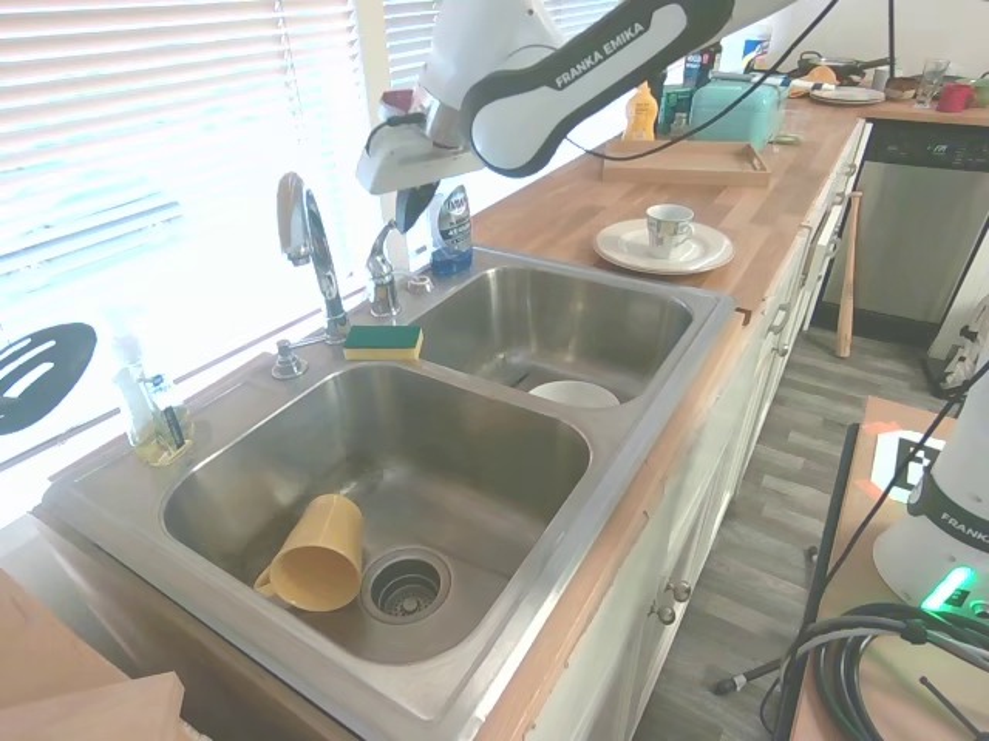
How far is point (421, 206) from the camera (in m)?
0.810
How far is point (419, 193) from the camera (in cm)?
78.4
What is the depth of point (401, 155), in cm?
69.0
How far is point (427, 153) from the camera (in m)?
0.719
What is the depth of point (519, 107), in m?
0.545
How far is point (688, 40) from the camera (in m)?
0.488
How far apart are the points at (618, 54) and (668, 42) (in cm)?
3.9
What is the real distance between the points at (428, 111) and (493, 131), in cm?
14.3
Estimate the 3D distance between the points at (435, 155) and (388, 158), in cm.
7.5
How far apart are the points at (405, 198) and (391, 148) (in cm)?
12.2
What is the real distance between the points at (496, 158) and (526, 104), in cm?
5.7
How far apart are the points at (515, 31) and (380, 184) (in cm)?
22.0
